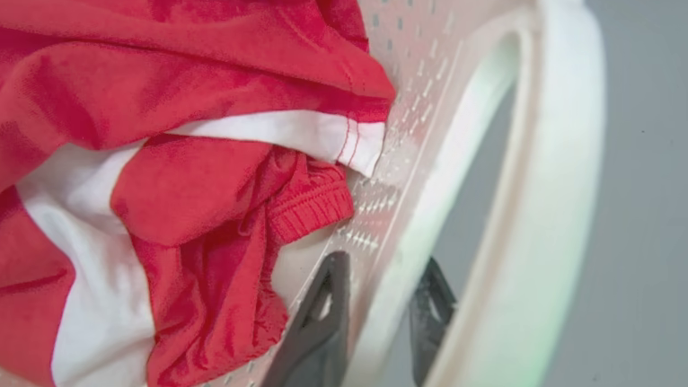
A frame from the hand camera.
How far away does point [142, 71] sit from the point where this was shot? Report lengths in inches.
6.5
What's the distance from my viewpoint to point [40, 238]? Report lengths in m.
0.158
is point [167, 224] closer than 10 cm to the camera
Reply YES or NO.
NO
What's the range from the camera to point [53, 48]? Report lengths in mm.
157
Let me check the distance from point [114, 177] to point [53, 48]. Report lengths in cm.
4.6
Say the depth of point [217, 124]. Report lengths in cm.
17.5
